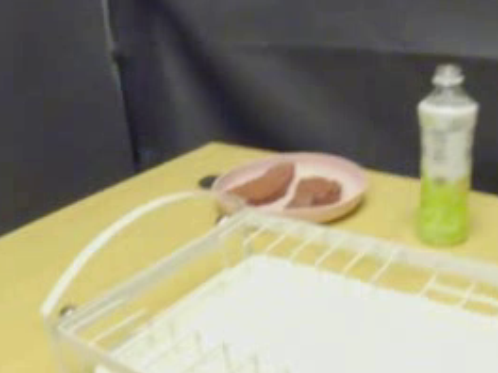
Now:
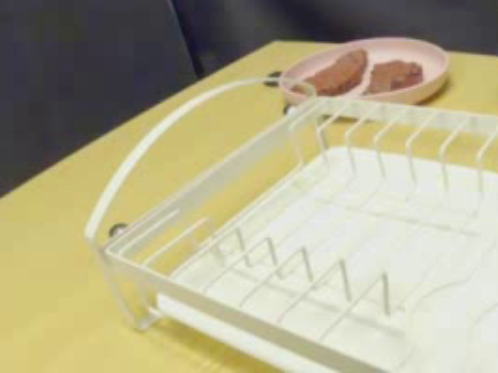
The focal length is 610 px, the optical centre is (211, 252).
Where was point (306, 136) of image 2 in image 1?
[233, 245]
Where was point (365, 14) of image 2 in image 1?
[298, 125]
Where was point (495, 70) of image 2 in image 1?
[405, 193]
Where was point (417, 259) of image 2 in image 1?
[315, 354]
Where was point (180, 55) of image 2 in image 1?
[122, 144]
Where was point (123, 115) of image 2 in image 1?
[57, 193]
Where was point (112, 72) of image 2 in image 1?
[54, 151]
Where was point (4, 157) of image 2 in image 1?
out of view
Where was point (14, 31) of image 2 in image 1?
out of view
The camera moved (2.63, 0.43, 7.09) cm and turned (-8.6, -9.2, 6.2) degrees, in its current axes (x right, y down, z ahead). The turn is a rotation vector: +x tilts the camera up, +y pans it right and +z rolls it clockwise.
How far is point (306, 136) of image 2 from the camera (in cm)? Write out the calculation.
Match in image 1: (233, 245)
Lens distortion: too large to triangulate
Depth ≈ 57.5 cm
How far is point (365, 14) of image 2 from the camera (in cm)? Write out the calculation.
Match in image 1: (298, 125)
Lens distortion: too large to triangulate
Depth ≈ 84.2 cm
